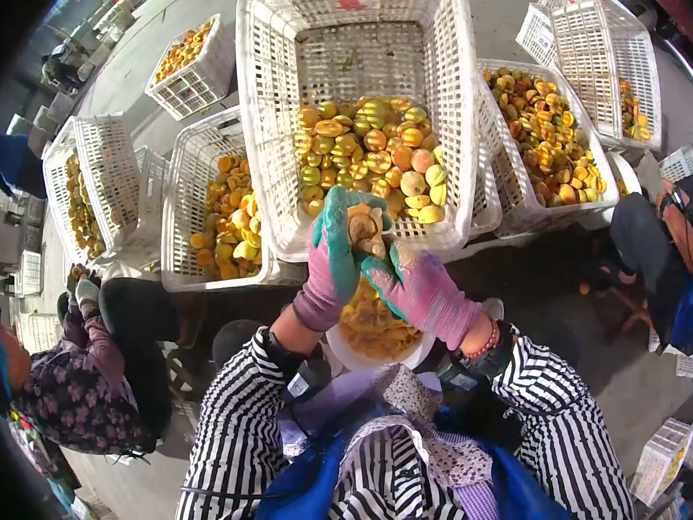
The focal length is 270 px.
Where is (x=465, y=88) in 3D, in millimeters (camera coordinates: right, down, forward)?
(176, -266, 317)

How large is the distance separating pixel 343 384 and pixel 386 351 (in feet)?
0.84

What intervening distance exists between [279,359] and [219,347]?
160 millimetres

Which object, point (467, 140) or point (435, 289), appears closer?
point (435, 289)

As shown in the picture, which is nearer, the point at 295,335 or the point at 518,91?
the point at 295,335

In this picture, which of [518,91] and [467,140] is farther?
[518,91]

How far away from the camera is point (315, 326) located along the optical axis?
0.28 meters

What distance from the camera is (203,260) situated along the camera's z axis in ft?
2.52

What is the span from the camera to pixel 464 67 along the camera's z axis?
0.970 ft

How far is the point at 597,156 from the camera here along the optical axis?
0.48 metres

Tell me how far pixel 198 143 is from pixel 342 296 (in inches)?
32.90

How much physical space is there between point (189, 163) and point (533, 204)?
39.99 inches

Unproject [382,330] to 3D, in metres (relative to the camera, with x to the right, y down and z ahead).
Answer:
(0.091, 0.186, 0.677)

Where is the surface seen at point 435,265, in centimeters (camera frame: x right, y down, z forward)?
(9.2, 0.5, 26.7)

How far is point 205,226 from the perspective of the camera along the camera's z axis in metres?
0.80

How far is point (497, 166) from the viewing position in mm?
632

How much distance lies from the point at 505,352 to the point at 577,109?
86.7cm

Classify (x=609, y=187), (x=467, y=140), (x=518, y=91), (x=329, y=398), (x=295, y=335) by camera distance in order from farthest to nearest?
(x=518, y=91) → (x=609, y=187) → (x=329, y=398) → (x=467, y=140) → (x=295, y=335)

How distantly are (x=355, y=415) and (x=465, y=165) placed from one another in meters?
0.45

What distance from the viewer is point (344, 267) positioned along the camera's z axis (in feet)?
0.86

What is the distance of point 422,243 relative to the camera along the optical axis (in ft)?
1.50

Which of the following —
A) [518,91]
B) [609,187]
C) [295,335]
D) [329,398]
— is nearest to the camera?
[295,335]

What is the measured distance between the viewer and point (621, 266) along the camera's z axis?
57.2 centimetres
